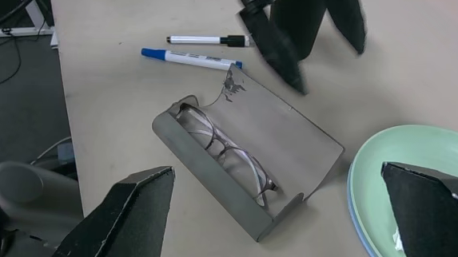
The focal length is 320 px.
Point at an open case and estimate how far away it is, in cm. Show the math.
Pixel: (293, 140)
Edge pixels: (203, 184), (289, 104)
Span in pixels = sqrt((289 - 203)**2 + (184 - 104)**2) = 117 px
True span ~ 11.4 cm
Distance from the camera = focal length * true span / span in pixels = 320 * 11.4 / 117 = 31.2 cm
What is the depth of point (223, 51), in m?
0.413
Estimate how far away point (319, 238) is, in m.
0.264
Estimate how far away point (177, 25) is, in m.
0.443
